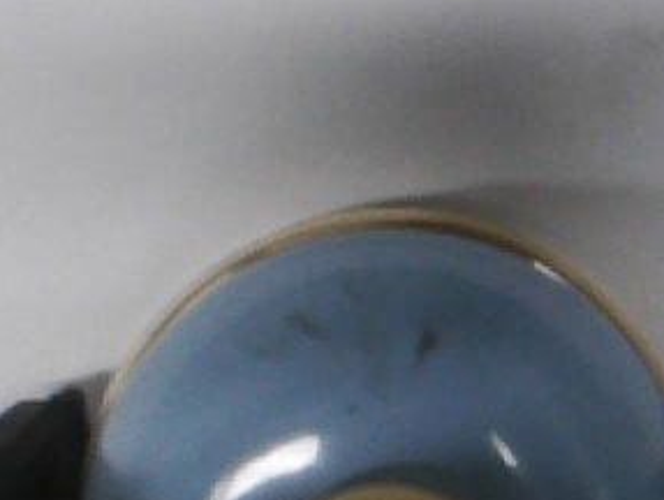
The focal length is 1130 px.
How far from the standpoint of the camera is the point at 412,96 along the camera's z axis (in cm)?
13.1

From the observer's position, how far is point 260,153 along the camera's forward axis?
0.132 m

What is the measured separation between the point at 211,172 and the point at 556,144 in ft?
0.132

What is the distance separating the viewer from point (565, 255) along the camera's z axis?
130 millimetres

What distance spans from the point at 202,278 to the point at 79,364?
1.7 cm

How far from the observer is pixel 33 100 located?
0.134m

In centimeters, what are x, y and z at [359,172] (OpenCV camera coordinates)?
(0.3, -0.9, 13.1)

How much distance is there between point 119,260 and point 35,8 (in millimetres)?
31

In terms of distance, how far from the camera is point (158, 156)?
133 mm

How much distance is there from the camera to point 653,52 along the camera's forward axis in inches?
5.07

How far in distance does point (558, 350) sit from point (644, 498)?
0.014 m

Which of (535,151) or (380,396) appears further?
(535,151)

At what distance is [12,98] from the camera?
0.439ft

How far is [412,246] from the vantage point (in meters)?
0.104

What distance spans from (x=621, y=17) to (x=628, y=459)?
5.6cm

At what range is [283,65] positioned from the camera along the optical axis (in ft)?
0.432

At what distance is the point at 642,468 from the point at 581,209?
40mm

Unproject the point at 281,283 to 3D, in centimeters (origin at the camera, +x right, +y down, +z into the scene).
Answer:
(-0.5, 0.3, 10.2)

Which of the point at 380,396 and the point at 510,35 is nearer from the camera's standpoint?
the point at 380,396

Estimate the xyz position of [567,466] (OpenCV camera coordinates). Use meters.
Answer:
(0.020, 0.018, 0.094)

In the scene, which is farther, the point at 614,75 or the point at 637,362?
the point at 614,75
